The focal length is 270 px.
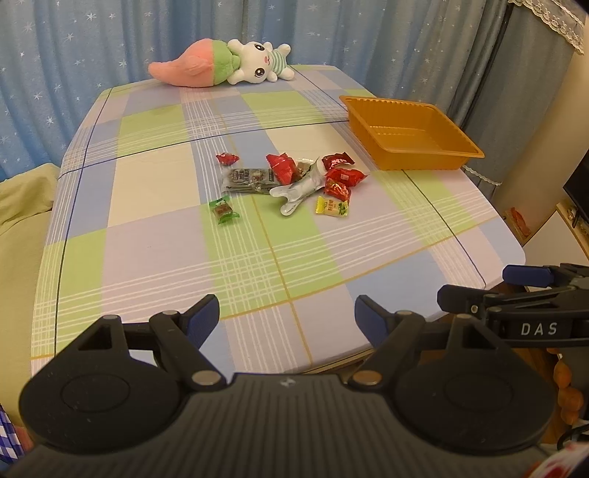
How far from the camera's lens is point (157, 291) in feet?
0.96

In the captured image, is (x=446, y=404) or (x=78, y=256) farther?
(x=78, y=256)

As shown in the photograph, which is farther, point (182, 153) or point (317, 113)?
point (317, 113)

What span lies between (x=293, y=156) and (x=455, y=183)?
0.33 m

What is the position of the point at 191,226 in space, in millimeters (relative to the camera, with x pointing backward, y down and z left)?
(-356, -9, 129)

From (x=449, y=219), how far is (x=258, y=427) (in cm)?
46.6

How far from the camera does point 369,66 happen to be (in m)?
0.99

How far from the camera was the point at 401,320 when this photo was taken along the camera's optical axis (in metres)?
0.09

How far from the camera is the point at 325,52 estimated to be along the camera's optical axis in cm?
83.4

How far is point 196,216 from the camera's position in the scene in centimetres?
36.8

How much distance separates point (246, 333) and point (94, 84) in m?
0.92

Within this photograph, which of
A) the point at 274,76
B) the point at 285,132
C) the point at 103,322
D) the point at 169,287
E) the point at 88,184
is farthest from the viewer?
the point at 274,76

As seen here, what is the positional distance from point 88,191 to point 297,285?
380mm

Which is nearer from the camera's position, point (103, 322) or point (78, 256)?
point (103, 322)

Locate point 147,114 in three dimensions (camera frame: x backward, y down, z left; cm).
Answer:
(-53.4, -27.6, 32.2)

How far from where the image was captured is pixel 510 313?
104 millimetres

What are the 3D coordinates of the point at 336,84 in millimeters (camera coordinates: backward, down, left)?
(-714, -437, -143)

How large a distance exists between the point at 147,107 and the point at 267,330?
0.58m

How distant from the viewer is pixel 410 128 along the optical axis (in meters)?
0.59

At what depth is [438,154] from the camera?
0.43 metres

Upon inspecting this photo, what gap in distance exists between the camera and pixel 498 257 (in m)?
0.37

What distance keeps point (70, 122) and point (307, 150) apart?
87.6 centimetres

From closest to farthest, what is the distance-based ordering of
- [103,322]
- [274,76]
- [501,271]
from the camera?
[103,322] → [501,271] → [274,76]
